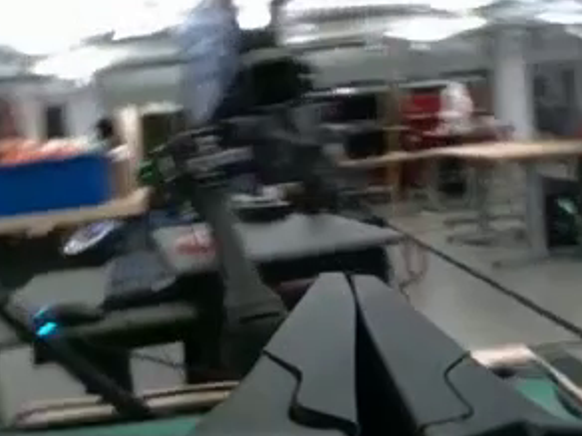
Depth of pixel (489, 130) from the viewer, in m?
about 4.81 metres
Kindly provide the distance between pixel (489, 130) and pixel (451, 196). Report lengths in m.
about 0.58 metres
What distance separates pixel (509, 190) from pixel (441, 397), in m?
about 5.20 metres
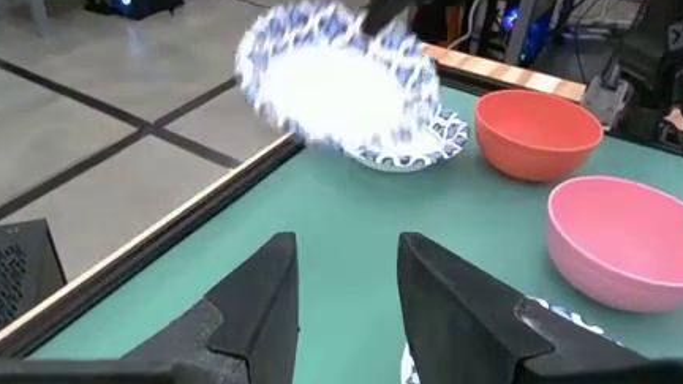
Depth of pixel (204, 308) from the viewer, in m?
about 0.07 metres
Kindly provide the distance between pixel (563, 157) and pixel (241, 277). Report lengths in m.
about 0.59 metres
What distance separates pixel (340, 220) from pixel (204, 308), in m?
about 0.53 metres
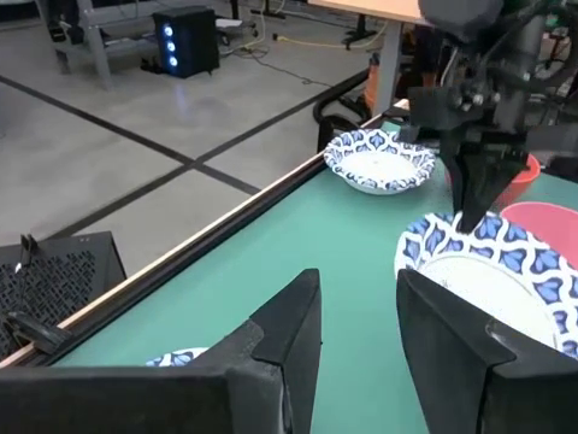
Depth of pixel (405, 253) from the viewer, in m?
about 0.32 metres
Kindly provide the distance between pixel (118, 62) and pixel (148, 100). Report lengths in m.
about 1.03 metres
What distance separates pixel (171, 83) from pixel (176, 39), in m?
about 0.35 metres
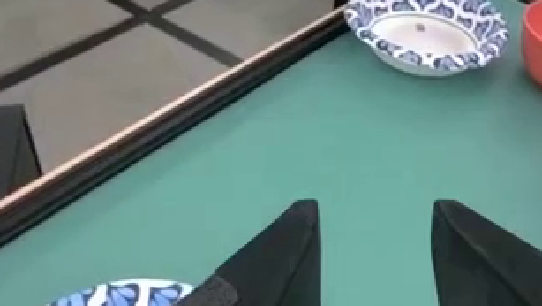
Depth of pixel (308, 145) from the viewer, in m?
about 0.56 metres
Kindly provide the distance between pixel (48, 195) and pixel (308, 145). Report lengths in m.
about 0.23 metres
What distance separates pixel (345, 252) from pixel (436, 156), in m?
about 0.16 metres
